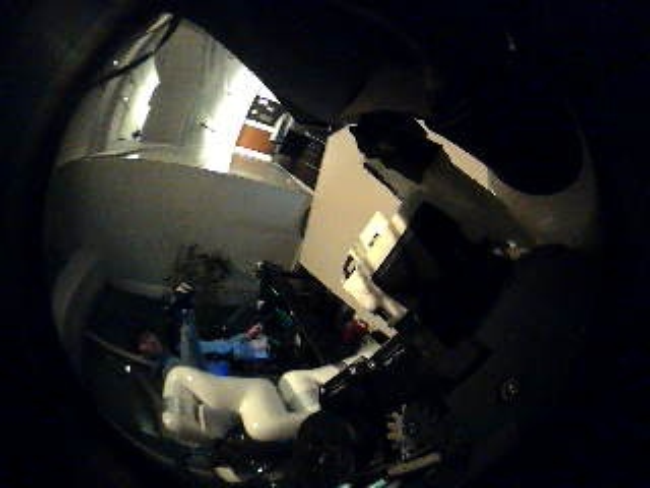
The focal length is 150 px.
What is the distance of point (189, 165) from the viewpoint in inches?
46.68

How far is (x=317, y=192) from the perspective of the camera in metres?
0.95

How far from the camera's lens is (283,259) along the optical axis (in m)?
2.24

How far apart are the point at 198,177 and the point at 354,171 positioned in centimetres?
162.1

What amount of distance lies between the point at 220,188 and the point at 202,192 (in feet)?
0.70

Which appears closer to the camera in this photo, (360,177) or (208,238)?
(360,177)

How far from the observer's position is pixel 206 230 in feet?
5.12

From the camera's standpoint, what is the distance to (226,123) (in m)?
3.07

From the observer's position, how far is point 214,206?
4.877 ft

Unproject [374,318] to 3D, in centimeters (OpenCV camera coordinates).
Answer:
(16.5, 24.5, 44.1)

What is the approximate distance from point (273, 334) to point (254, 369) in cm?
28.0

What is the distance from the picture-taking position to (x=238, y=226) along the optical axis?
1.73 m

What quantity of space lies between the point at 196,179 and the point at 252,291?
1801 mm

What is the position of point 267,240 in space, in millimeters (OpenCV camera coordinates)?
(-738, 4, 1986)

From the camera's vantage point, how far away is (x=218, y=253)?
1.75 meters

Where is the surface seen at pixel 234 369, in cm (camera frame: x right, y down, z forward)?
(-45.5, 66.5, 57.0)

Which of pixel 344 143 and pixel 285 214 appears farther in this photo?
pixel 285 214

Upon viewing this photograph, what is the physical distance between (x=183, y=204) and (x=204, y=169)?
45.6 centimetres

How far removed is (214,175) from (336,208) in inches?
57.32

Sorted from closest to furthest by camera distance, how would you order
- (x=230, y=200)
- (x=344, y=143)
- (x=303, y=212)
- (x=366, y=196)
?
(x=366, y=196)
(x=344, y=143)
(x=230, y=200)
(x=303, y=212)

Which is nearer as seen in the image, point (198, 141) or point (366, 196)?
point (366, 196)

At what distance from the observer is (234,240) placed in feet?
5.86

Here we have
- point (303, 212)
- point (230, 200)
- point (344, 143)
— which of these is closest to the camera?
point (344, 143)
